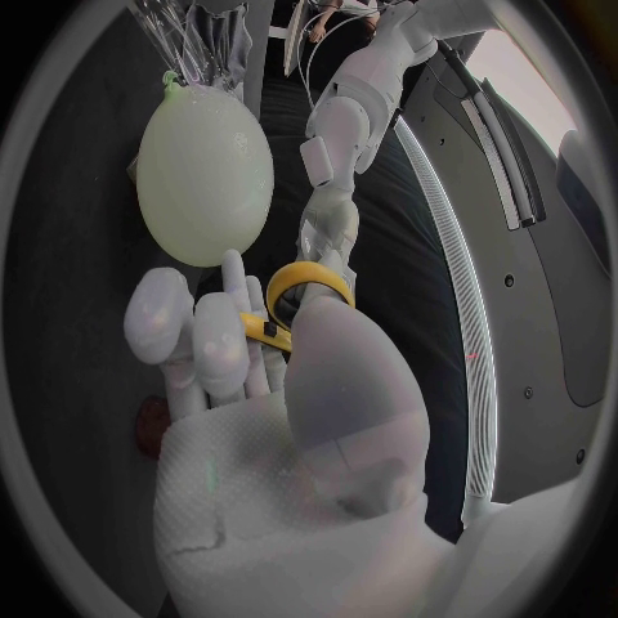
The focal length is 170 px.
the depth at point (277,147)? Reply in plain English. -> About 104.8 centimetres.
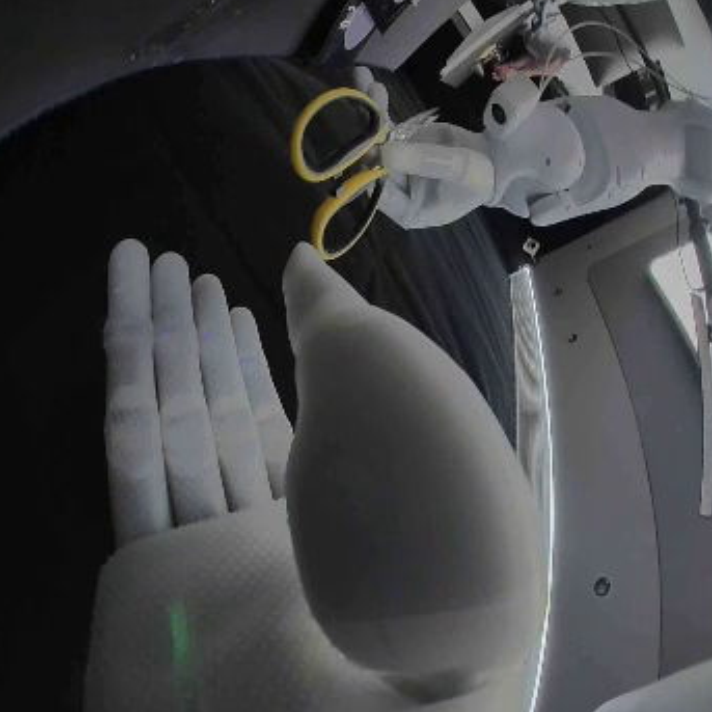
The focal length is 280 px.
the depth at point (418,69)? Reply in plain English. -> About 189.8 centimetres.
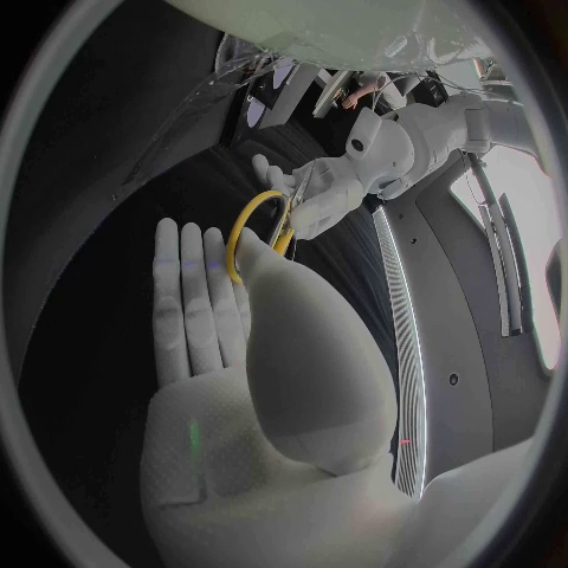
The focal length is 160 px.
the depth at point (398,308)? Reply in plain English. -> About 134.7 centimetres.
